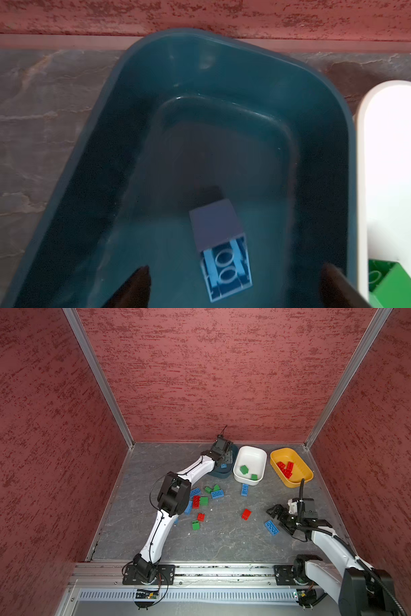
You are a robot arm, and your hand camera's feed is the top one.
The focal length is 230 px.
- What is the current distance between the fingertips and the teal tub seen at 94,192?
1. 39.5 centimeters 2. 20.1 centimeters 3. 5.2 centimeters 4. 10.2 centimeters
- 4. 10.2 centimeters
